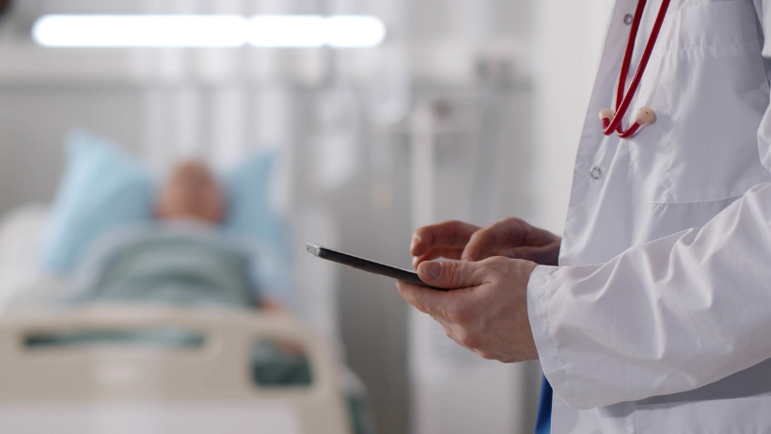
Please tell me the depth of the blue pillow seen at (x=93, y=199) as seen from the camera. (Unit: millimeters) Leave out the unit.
2697
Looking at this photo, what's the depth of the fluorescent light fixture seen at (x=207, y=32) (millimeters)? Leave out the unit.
2756
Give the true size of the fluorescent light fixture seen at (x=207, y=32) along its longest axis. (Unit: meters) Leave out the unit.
0.994
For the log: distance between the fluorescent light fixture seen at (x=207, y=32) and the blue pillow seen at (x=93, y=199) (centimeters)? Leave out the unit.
56.4
